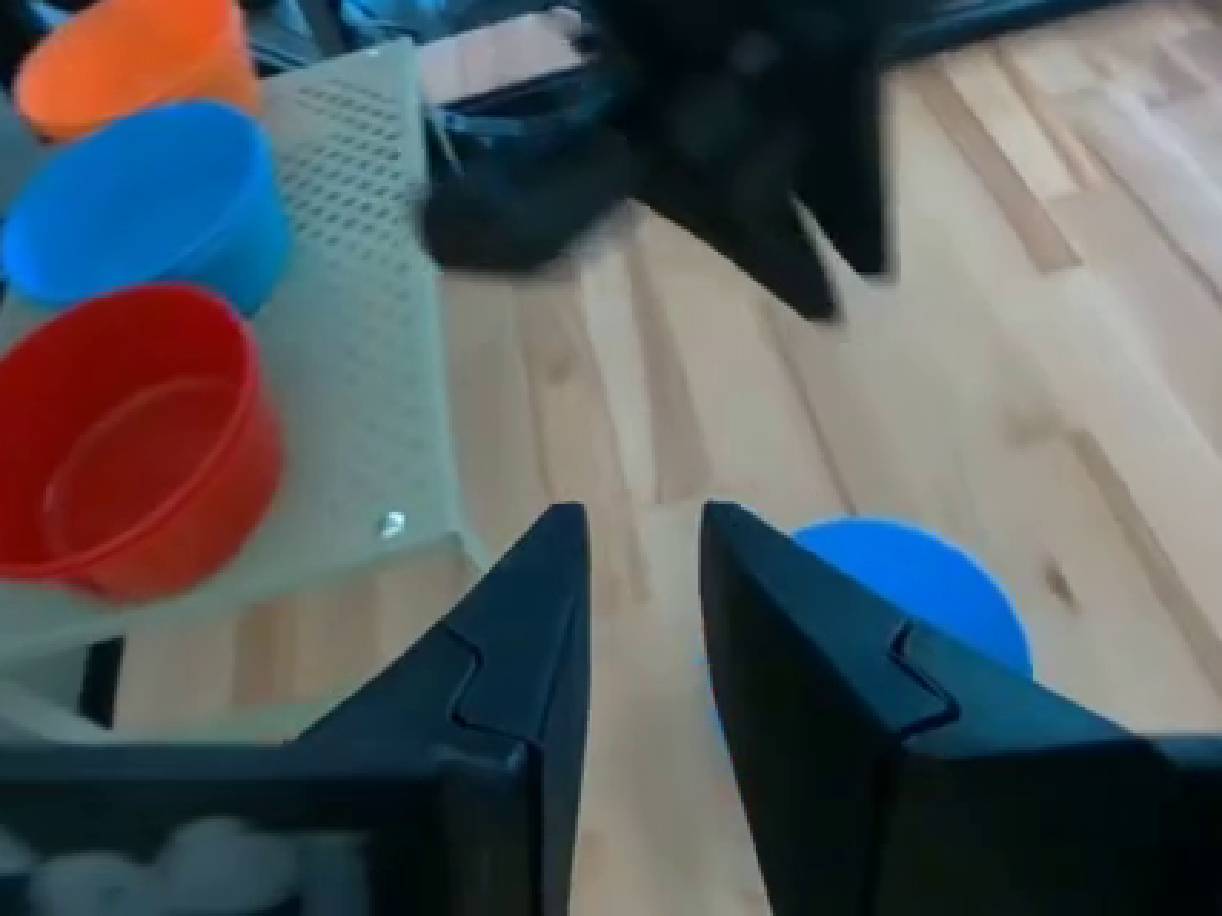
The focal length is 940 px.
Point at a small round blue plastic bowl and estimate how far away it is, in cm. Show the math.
Location: (153, 201)
Endpoints: (19, 200), (285, 212)
Apparent size = √((285 − 19)² + (212 − 200)²) = 266 px
Physical size ≈ 11.1 cm
Distance = focal length × physical size / apparent size = 940 × 11.1 / 266 = 39.2 cm
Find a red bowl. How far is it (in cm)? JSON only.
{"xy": [107, 459], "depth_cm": 36.1}
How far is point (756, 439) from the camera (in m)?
0.476
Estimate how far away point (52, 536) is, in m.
0.339
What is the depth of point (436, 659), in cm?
7.0
